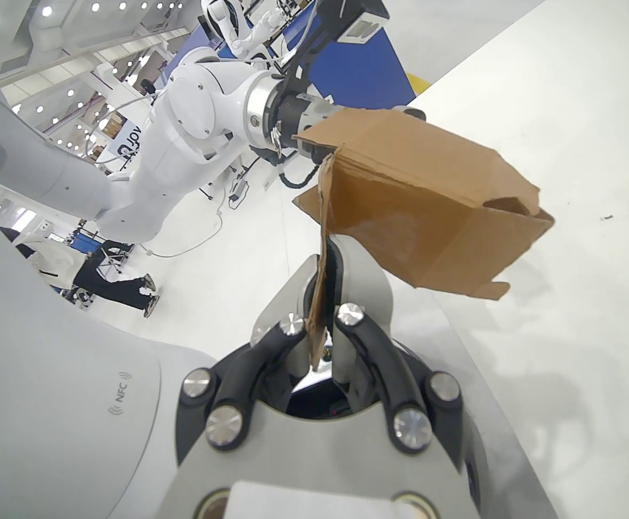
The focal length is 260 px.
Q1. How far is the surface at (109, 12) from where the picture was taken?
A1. 426.8 centimeters.

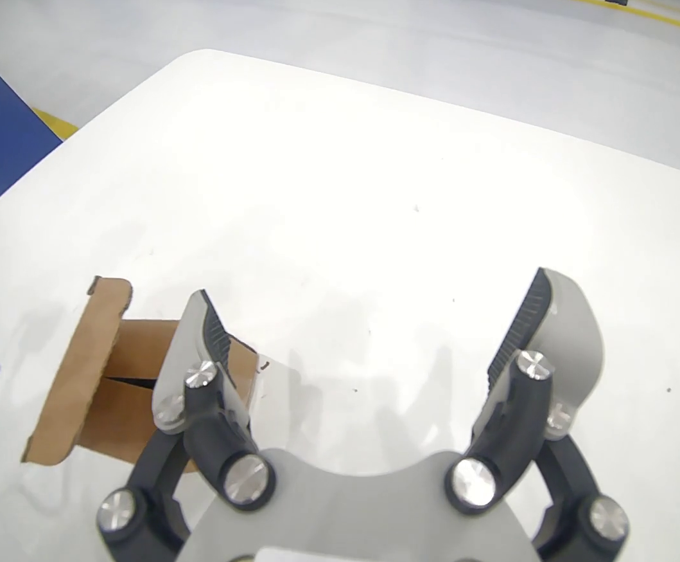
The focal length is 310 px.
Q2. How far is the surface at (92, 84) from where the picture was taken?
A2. 198.2 centimeters.

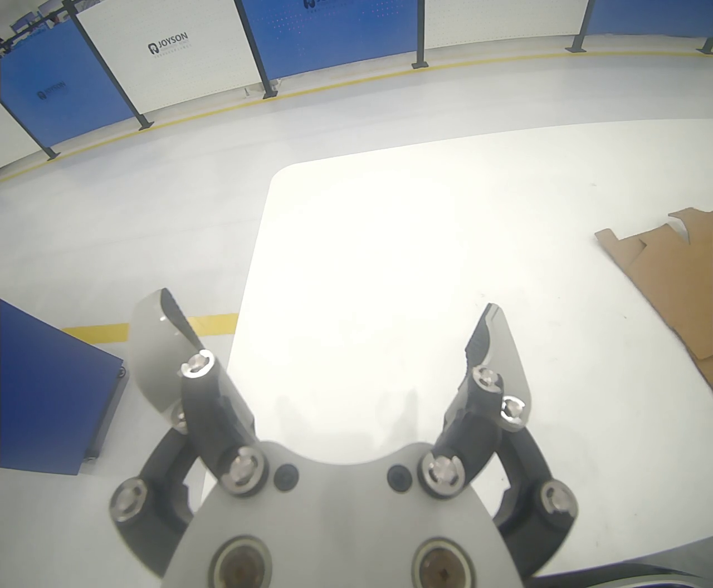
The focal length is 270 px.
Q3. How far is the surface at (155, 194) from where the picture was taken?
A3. 197.3 centimeters.

